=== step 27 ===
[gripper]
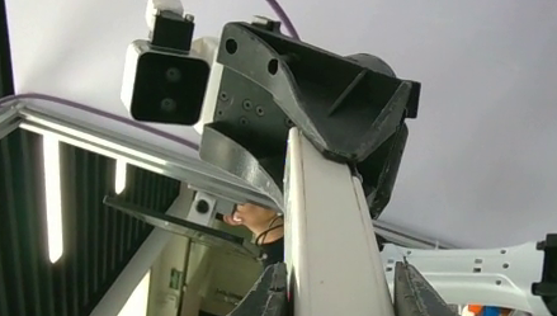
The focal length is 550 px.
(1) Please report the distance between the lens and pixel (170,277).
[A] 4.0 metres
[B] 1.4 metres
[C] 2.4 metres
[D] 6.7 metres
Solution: A
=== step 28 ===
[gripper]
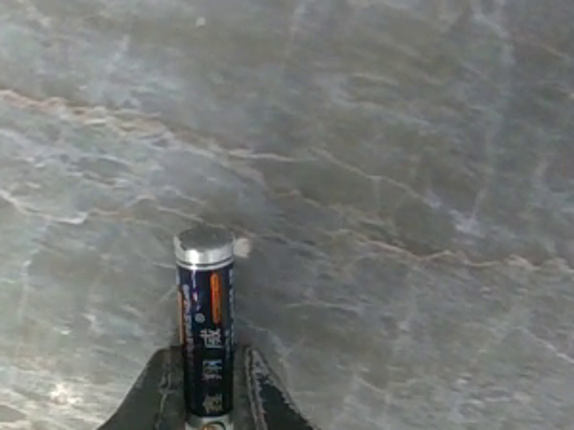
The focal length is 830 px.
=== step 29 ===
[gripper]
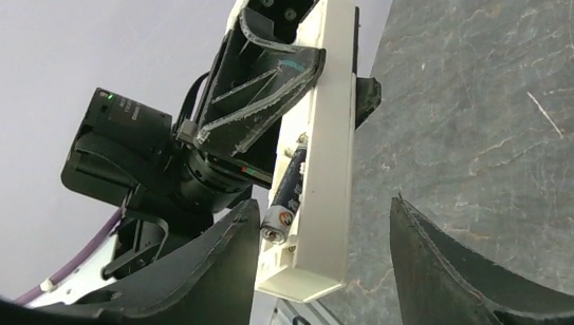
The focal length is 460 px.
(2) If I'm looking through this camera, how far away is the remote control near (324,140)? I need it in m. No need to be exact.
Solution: 0.2 metres
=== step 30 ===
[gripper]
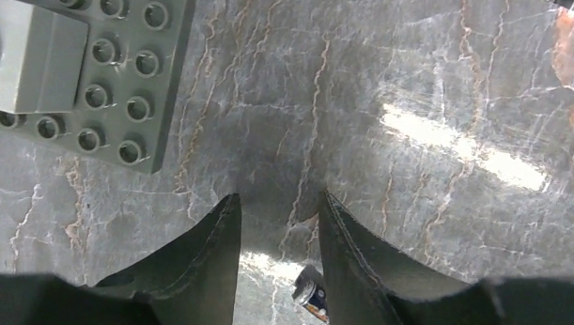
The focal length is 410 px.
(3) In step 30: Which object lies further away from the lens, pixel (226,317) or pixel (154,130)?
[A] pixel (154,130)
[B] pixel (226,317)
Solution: A
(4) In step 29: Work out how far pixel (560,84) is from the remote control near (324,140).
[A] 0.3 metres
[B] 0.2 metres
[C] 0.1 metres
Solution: A
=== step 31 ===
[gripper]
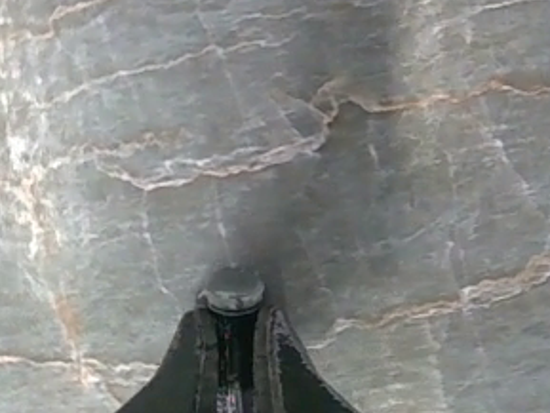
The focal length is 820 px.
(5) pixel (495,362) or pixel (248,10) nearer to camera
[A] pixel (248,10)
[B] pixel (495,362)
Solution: A
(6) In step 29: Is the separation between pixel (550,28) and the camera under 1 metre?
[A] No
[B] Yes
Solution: B
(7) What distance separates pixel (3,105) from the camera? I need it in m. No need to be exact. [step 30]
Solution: 0.1 metres
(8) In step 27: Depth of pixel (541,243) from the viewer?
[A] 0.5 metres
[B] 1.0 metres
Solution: A
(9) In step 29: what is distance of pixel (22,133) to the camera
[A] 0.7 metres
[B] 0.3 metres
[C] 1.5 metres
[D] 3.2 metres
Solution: A
